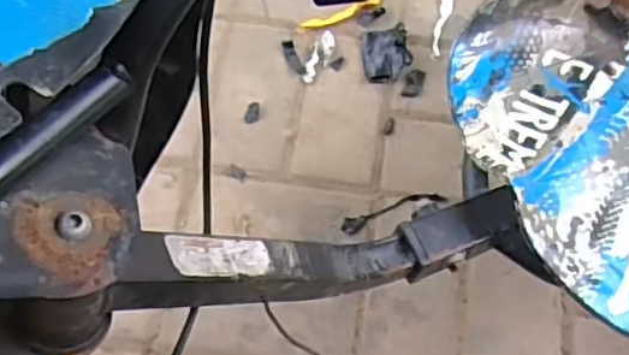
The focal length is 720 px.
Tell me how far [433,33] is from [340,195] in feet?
0.750

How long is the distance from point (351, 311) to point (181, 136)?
0.259m

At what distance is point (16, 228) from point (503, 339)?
1.705 ft

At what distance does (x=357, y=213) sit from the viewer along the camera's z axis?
0.747m

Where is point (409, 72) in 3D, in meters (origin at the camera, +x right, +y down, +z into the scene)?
(0.107, -0.117, 0.810)

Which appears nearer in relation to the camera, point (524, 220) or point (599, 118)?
point (524, 220)

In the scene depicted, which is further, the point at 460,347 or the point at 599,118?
the point at 460,347

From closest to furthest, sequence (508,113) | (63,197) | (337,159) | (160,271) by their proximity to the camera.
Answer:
1. (63,197)
2. (160,271)
3. (508,113)
4. (337,159)

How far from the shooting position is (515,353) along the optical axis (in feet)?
2.240

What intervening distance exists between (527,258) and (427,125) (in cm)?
26.7

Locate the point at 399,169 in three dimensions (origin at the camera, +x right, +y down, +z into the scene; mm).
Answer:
(91, -9, 766)

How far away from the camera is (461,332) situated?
27.23 inches

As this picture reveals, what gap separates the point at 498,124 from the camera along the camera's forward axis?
59.4cm

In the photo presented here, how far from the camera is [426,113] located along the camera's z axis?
79.4 cm

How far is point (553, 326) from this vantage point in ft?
2.271

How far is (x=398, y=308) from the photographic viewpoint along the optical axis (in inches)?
27.71

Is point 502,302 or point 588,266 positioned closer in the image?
point 588,266

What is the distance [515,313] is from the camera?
700 mm

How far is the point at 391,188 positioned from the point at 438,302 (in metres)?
0.129

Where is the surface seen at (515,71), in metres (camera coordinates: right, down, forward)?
(0.174, -0.092, 0.625)

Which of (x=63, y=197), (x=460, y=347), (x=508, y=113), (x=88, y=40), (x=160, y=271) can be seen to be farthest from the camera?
(x=460, y=347)

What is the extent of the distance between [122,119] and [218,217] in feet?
1.410

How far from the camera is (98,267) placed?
290mm
